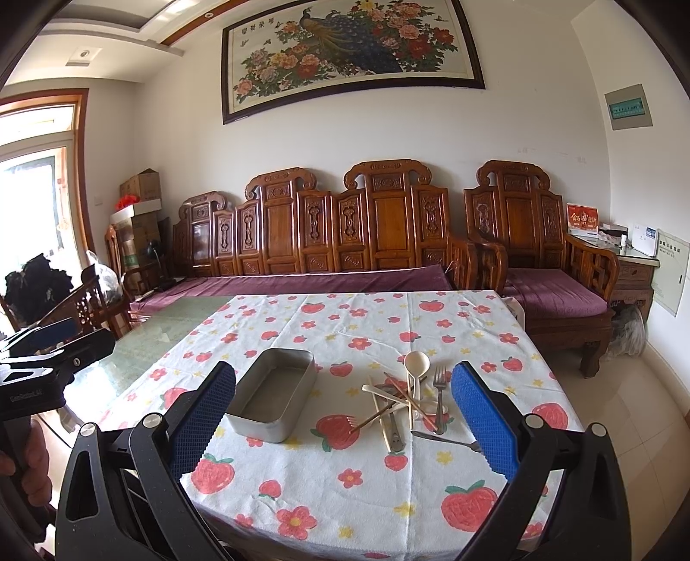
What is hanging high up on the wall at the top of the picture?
It is a wide, dark-framed picture of a peacock among colourful flowers.

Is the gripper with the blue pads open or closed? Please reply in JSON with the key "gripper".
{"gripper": "open"}

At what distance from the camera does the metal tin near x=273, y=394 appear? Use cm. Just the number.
50.0

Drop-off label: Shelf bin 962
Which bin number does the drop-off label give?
Bin 962.

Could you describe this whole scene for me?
A table in a living room is covered with a white cloth patterned with strawberries and flowers, and it holds a grey rectangular tin and a loose pile of utensils. Behind it are a carved wooden sofa and a matching armchair with purple seat covers. Two gripper jaws with blue pads reach in from the bottom of the view, and bright light comes through a glass door on the left.

